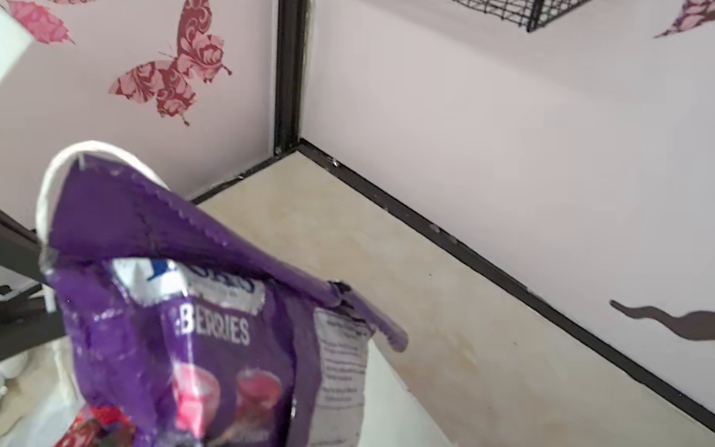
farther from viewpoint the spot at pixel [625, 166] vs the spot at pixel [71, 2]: The spot at pixel [625, 166].
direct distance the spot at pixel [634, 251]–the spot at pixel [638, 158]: 9 cm.
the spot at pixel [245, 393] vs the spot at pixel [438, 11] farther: The spot at pixel [438, 11].
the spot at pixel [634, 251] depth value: 62 cm.
